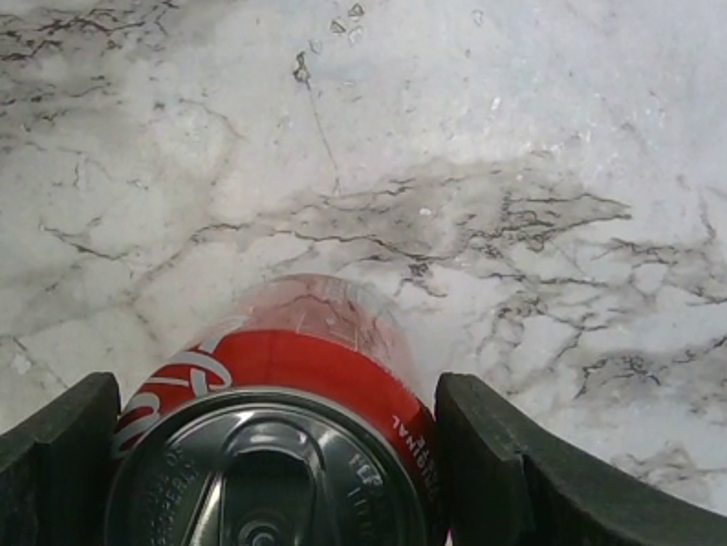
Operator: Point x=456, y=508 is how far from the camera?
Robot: 5.1 in.
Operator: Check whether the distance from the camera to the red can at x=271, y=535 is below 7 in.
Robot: Yes.
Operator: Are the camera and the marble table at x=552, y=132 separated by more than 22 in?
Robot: No.
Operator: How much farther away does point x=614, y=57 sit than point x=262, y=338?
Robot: 3.8 in.
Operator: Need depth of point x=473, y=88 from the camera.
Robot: 8.9 in.
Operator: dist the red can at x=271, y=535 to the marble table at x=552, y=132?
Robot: 6.3 in.
